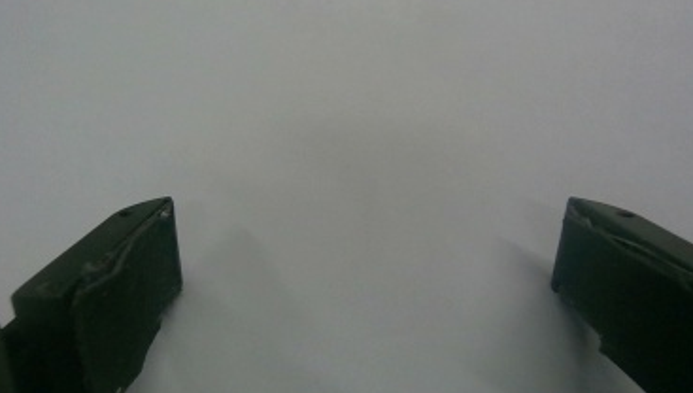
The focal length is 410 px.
camera-to-spot at [301, 197] distance ... 135 mm
farther target (the spot at [597, 278], the spot at [439, 233]) ... the spot at [439, 233]
camera range to the spot at [473, 169] ... 144 mm
